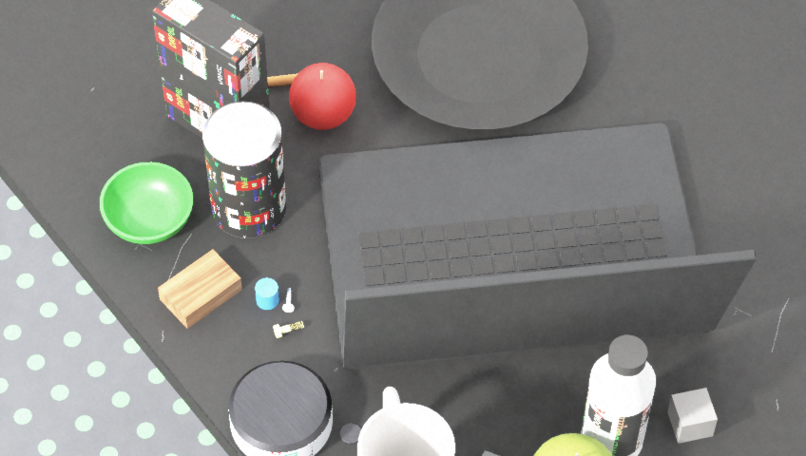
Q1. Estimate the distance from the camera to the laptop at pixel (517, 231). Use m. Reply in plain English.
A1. The image puts the laptop at pixel (517, 231) at a depth of 1.95 meters.

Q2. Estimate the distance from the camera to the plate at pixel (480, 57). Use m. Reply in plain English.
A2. The image puts the plate at pixel (480, 57) at a depth of 2.06 meters.

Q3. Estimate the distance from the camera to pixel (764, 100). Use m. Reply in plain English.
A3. The image puts pixel (764, 100) at a depth of 2.04 meters.

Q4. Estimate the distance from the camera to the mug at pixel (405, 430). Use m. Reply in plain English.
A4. The image puts the mug at pixel (405, 430) at a depth of 1.78 meters.

